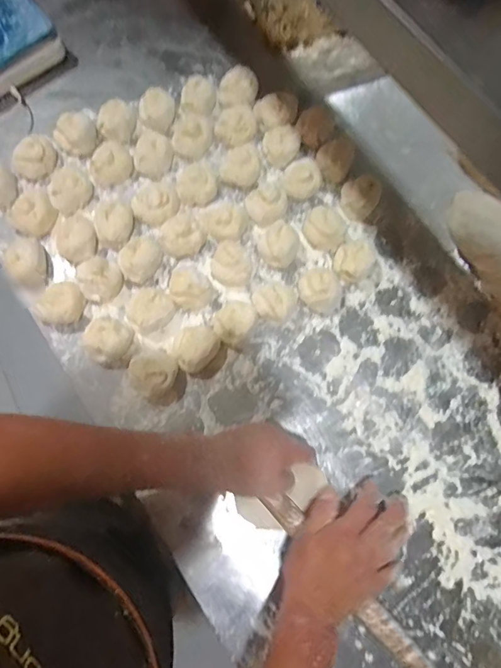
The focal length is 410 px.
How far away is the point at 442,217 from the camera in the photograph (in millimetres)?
564

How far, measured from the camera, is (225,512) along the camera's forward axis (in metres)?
0.464

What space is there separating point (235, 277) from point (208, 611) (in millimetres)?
379

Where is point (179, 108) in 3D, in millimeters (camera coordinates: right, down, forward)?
(-101, -318, 579)

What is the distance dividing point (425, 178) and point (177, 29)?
42.3cm

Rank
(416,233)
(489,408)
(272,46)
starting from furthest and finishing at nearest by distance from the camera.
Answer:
(272,46), (416,233), (489,408)

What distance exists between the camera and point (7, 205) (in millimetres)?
536

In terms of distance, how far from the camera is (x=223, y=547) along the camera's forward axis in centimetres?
45.1

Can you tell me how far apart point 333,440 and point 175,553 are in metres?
0.218

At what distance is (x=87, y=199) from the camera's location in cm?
54.6

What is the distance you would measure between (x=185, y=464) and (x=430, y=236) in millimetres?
439

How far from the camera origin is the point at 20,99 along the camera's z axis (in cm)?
56.5

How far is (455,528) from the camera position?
0.473m

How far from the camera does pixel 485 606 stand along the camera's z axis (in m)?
0.456

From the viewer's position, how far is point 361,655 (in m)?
0.436

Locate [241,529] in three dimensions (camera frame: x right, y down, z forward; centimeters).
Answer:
(-1.0, 21.9, 45.8)

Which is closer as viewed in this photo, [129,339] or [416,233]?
[129,339]

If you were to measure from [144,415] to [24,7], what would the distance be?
1.847 feet

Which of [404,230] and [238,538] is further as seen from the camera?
[404,230]

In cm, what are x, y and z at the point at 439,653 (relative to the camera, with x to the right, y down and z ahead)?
(20.3, 34.5, 44.3)

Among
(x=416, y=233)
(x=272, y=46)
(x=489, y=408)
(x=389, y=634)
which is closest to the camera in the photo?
(x=389, y=634)

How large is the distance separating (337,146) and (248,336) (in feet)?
0.929

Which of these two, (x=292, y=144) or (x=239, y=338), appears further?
(x=292, y=144)
